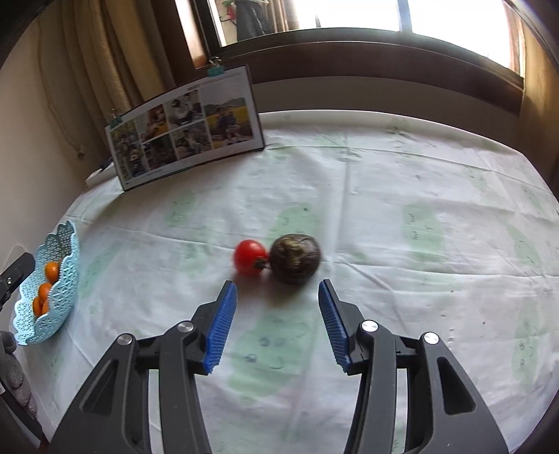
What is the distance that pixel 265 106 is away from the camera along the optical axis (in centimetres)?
62.5

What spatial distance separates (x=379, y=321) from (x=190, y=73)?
0.87 metres

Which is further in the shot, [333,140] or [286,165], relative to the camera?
[333,140]

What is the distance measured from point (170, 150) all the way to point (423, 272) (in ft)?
1.25

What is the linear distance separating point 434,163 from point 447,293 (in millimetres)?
194

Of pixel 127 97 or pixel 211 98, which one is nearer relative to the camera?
pixel 211 98

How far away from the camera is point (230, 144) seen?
1.030ft

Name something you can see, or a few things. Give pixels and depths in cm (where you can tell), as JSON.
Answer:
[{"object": "red tomato", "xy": [249, 256], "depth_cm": 15.7}, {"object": "basket", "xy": [66, 279]}, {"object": "dark wrinkled fruit", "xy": [295, 258], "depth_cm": 14.8}]

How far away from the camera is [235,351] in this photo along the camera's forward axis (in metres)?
0.13

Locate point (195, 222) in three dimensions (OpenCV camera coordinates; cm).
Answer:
(-9.1, -0.8, 22.8)

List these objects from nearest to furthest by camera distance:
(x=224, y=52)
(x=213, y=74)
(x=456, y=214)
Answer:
(x=456, y=214), (x=213, y=74), (x=224, y=52)

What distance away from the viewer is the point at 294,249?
0.15m

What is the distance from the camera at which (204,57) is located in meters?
0.58

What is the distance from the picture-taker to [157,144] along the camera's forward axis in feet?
1.00

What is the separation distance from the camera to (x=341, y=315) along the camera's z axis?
8.5 centimetres

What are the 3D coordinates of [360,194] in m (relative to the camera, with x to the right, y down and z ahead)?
(0.085, -0.037, 0.209)

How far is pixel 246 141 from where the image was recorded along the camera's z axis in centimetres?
31.2

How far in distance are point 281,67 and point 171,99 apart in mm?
425
